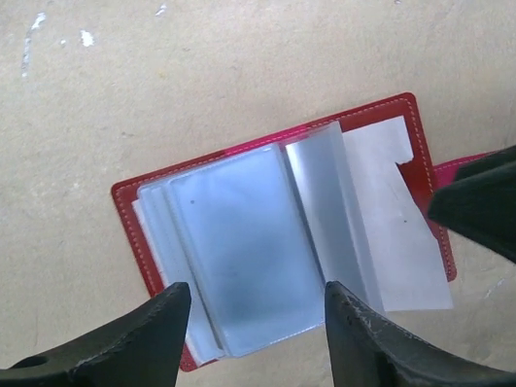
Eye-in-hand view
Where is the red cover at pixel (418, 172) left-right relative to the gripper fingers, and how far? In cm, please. right by 8.5
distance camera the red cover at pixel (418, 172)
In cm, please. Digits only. 20.3
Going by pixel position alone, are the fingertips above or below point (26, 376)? above
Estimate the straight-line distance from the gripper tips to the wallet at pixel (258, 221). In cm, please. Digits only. 4.6
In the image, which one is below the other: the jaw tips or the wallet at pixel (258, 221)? the jaw tips
